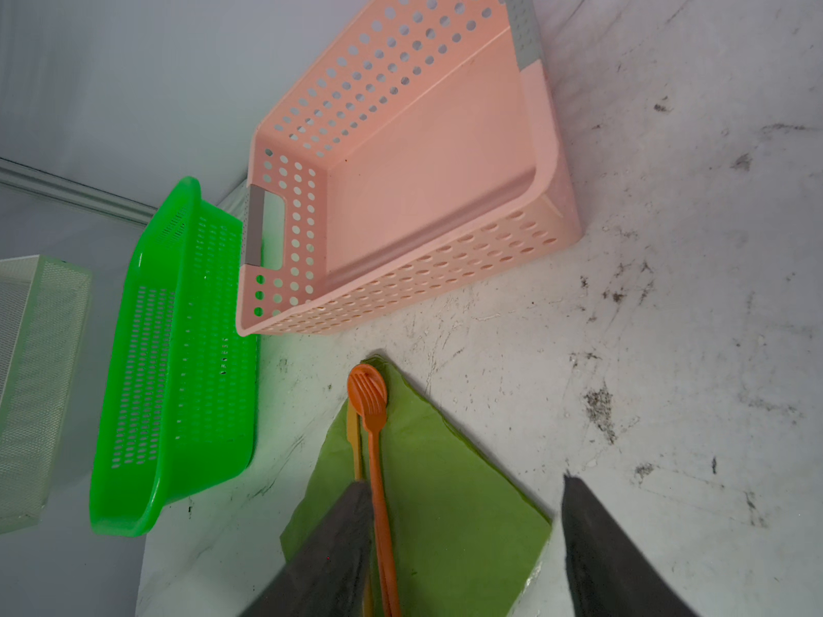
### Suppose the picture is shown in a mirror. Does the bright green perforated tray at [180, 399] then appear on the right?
yes

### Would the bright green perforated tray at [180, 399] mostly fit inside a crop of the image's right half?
no

